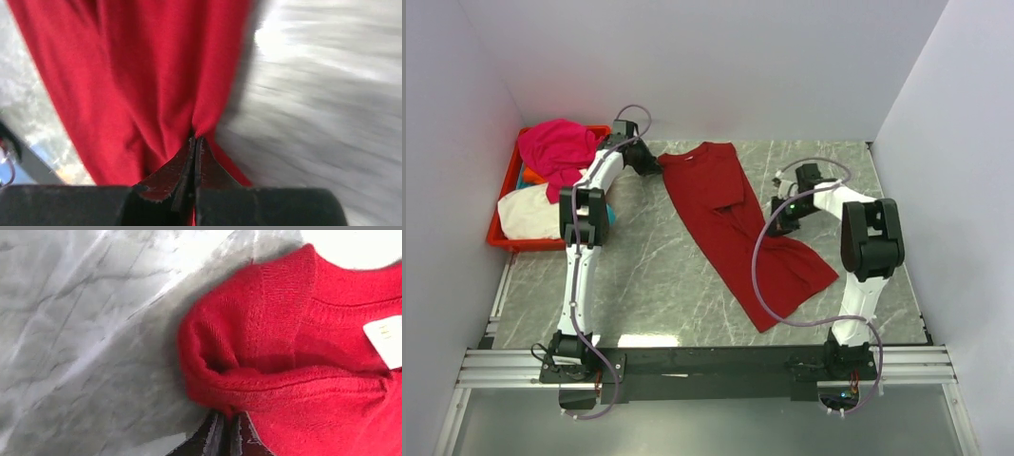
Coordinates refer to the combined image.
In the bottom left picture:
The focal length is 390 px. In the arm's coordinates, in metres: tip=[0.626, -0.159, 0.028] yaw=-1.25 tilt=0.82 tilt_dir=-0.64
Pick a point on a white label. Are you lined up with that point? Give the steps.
White label: pixel (393, 341)
Spot straight below the gripper: (221, 410)
Error right in the image ≈ 0.104 m
Error up in the image ≈ 0.006 m
Image right, in the arm's axes = (cos(yaw), sin(yaw)) = (cos(-1.25), sin(-1.25)) = (0.315, -0.949)
Image up, in the arm's axes = (-sin(yaw), cos(yaw)) = (0.949, 0.315)
Move = error right × image right + error up × image up = 0.104 × (0.315, -0.949) + 0.006 × (0.949, 0.315) = (0.038, -0.097) m
New position = tip + move = (0.626, -0.159) + (0.038, -0.097) = (0.664, -0.256) m
Length of the move = √(0.038² + (-0.097)²) = 0.104 m
Lined up (within 0.02 m)? 0.104 ≥ 0.02, so no
